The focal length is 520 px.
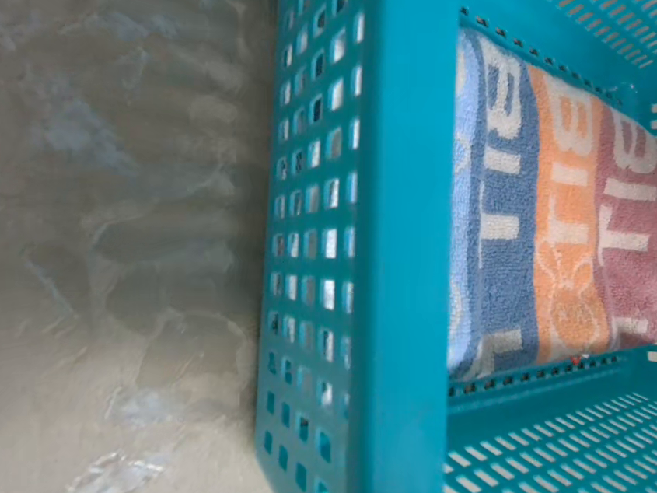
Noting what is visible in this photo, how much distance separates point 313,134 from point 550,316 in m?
0.157

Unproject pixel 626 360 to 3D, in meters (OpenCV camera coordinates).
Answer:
(0.181, 0.064, 0.293)

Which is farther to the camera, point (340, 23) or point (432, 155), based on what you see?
point (340, 23)

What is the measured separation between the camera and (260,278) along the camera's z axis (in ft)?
0.585

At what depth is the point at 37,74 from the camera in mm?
144

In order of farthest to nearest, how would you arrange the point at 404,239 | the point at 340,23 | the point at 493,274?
the point at 493,274 → the point at 340,23 → the point at 404,239

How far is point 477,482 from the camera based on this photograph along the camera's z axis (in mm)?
177

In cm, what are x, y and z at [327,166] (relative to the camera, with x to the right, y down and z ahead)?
(0.1, -1.8, 12.6)

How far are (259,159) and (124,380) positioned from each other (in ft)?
0.243

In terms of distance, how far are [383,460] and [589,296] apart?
0.217 m

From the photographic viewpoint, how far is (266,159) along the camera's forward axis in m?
0.180

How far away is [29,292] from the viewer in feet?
0.468

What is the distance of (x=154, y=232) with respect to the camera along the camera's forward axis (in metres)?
0.160

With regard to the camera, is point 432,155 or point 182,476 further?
point 182,476

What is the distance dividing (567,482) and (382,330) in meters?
0.150

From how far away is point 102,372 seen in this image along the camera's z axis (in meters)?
0.152

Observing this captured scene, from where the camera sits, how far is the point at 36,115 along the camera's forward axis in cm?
14.4

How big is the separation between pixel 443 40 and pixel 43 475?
138mm

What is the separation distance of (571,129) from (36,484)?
0.242 m

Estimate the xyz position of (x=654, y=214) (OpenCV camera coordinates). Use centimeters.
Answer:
(19.1, -1.8, 28.0)

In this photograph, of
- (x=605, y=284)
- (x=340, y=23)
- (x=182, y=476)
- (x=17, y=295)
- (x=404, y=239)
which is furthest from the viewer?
(x=605, y=284)

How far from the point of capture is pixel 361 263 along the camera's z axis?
0.261 ft

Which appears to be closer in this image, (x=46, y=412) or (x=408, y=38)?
(x=408, y=38)
